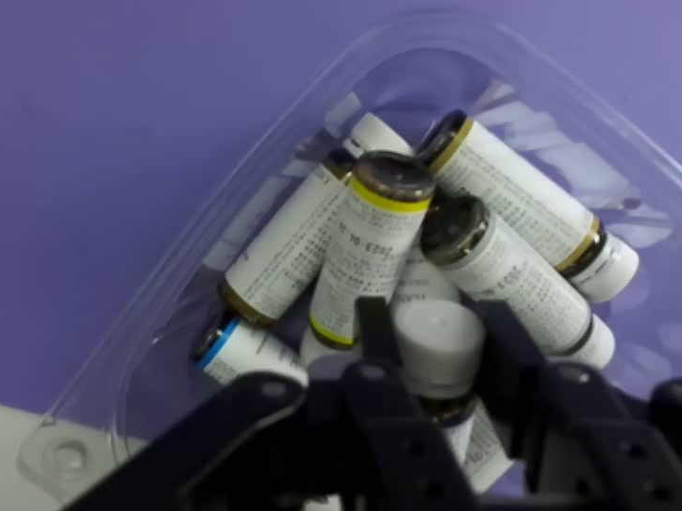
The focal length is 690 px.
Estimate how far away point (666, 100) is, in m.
0.23
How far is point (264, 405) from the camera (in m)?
0.12
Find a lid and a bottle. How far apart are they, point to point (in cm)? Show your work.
Lid: at (607, 274), depth ≈ 22.3 cm
Bottle: at (477, 168), depth ≈ 21.3 cm
Gap in the image plane ≈ 5.5 cm
Depth gap = 22.3 - 21.3 = 1.0 cm
Distance = √(gap in the image plane² + depth gap²) = √(5.5² + 1.0²) = 5.6 cm
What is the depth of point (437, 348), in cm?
15.6
